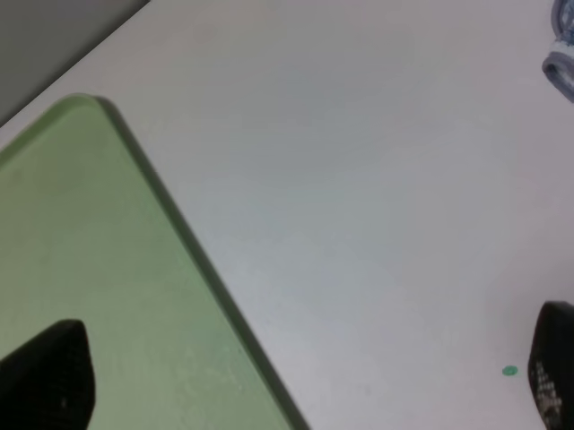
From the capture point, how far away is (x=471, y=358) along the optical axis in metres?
0.350

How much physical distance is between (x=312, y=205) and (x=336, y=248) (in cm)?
3.9

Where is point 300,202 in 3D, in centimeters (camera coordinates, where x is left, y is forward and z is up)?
(-1.1, 41.7, 0.8)

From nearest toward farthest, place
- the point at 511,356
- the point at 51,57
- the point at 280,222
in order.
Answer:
1. the point at 511,356
2. the point at 280,222
3. the point at 51,57

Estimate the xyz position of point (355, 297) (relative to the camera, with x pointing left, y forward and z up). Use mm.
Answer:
(-49, 385, -59)

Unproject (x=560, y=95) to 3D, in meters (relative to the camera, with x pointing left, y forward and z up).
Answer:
(-0.182, 0.366, 0.079)

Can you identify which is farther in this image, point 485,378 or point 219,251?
point 219,251

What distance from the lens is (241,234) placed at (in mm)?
429

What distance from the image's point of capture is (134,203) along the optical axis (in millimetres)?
472

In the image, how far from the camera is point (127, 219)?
47.1cm

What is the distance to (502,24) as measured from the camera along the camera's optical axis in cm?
39.2

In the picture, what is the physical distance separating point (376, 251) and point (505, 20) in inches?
7.41

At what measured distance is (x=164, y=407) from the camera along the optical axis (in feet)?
1.370

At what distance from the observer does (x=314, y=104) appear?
432 millimetres

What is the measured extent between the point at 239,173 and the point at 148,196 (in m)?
0.087

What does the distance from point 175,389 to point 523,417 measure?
243 millimetres

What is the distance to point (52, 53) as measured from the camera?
0.536 meters

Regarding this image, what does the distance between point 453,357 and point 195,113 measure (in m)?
0.284

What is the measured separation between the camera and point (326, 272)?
1.303 feet

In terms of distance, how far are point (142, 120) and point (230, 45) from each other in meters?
0.104

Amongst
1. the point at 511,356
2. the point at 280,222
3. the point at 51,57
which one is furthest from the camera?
the point at 51,57
